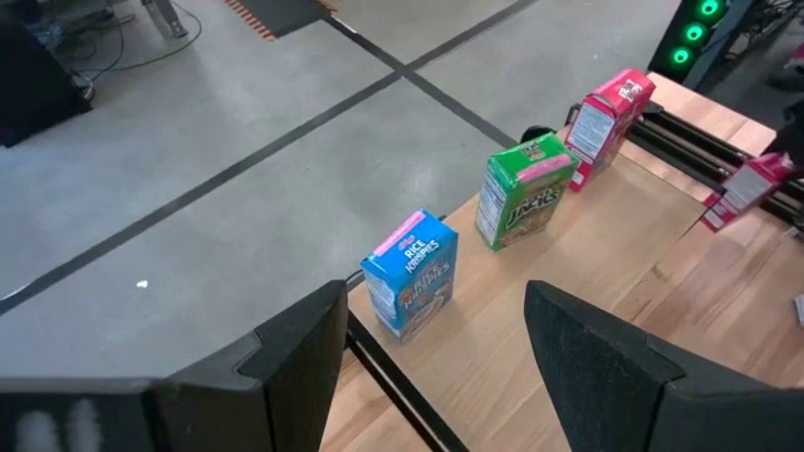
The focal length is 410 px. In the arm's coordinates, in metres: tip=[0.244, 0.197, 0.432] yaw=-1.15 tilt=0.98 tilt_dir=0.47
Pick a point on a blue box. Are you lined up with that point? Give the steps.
Blue box: at (408, 268)
Where the gripper would land, going straight down: below the image
Offset right in the image ≈ -0.018 m
Offset up in the image ≈ 0.111 m
Image right, in the arm's axes = (cos(yaw), sin(yaw)) = (cos(-1.15), sin(-1.15)) = (0.408, -0.913)
Image up, in the arm's axes = (-sin(yaw), cos(yaw)) = (0.913, 0.408)
Move = offset right × image right + offset up × image up = -0.018 × (0.408, -0.913) + 0.111 × (0.913, 0.408) = (0.094, 0.062) m
New position = tip + move = (0.244, 0.197) + (0.094, 0.062) = (0.338, 0.259) m
Distance to move = √(0.094² + 0.062²) = 0.113 m
Lined up (within 0.02 m)? 0.113 ≥ 0.02, so no
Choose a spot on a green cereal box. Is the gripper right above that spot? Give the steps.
Green cereal box: at (529, 173)
Where the gripper would land, going straight down: below the image
Offset right in the image ≈ 0.089 m
Offset up in the image ≈ 0.204 m
Image right, in the arm's axes = (cos(yaw), sin(yaw)) = (cos(-1.15), sin(-1.15)) = (0.408, -0.913)
Image up, in the arm's axes = (-sin(yaw), cos(yaw)) = (0.913, 0.408)
Move = offset right × image right + offset up × image up = 0.089 × (0.408, -0.913) + 0.204 × (0.913, 0.408) = (0.223, 0.002) m
New position = tip + move = (0.244, 0.197) + (0.223, 0.002) = (0.467, 0.199) m
Distance to move = √(0.223² + 0.002²) = 0.223 m
Lined up (within 0.02 m)? 0.223 ≥ 0.02, so no
